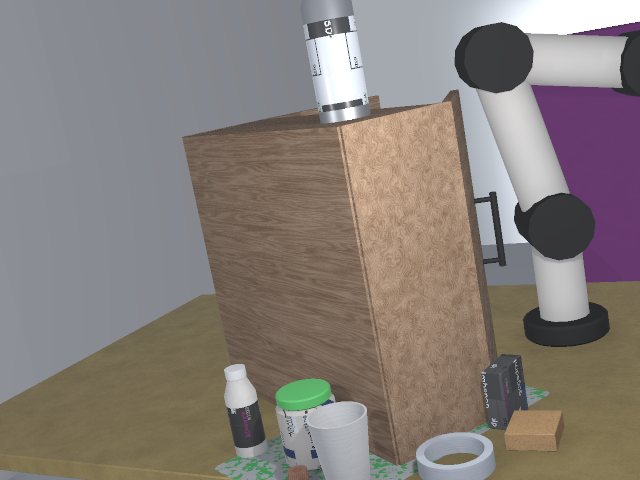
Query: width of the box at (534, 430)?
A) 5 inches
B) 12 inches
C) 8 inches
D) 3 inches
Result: D
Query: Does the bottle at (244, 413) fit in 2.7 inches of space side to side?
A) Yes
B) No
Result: A
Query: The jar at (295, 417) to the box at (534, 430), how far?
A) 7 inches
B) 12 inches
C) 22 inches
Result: B
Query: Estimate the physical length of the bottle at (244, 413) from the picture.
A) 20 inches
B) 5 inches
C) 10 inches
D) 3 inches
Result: B
